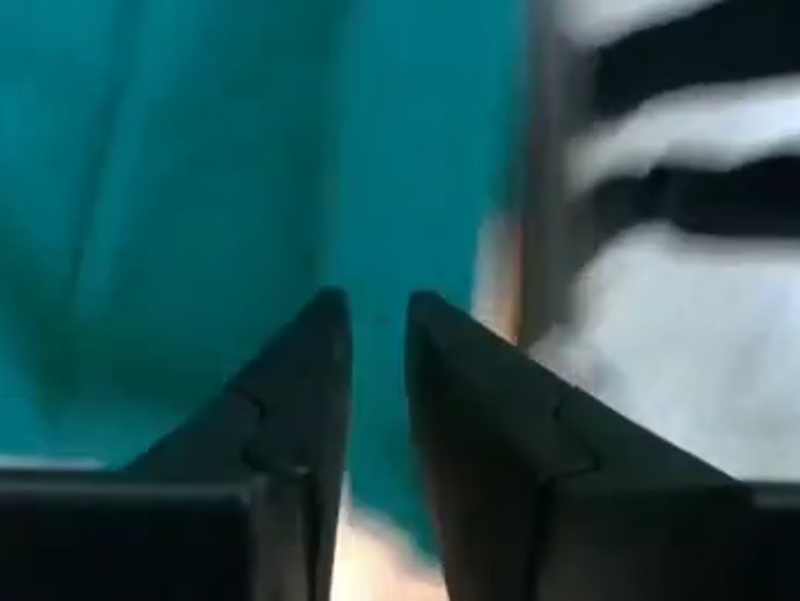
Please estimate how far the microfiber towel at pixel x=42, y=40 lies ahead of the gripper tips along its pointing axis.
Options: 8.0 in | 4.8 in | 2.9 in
4.8 in
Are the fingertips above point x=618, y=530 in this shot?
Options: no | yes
yes
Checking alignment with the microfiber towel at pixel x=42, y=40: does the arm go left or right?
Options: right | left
left
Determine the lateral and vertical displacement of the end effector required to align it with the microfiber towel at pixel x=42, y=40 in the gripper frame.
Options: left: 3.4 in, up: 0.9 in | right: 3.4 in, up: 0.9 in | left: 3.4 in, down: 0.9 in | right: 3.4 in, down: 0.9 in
left: 3.4 in, up: 0.9 in
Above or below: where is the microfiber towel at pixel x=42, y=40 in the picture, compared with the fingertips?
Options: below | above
above
